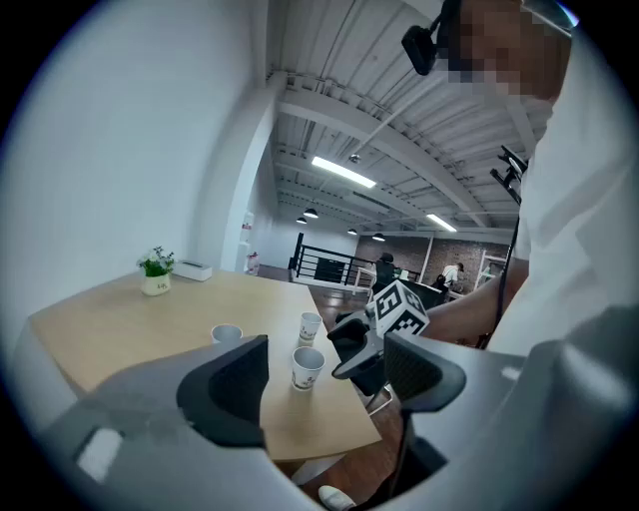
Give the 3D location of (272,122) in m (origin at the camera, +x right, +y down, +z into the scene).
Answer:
(-0.581, -1.599, 1.399)

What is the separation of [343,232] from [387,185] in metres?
1.951

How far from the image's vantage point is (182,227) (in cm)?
86.8

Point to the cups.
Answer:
(307, 366)

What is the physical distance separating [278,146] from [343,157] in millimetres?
1292

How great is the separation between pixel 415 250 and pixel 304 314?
14.050ft

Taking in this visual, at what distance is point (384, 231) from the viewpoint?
15.006 feet

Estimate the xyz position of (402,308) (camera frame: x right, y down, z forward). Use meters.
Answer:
(0.120, 0.077, 0.199)

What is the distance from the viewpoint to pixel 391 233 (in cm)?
450.7

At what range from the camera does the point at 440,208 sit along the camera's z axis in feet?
9.065

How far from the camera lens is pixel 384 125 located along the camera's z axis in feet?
3.904

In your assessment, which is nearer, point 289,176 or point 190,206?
point 190,206

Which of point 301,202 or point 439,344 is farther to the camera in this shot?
point 301,202

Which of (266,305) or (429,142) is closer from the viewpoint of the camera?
(266,305)

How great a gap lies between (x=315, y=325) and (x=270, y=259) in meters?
4.240

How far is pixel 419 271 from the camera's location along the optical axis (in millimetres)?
3579

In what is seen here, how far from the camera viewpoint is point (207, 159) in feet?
3.049

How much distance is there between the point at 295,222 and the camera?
436.2cm
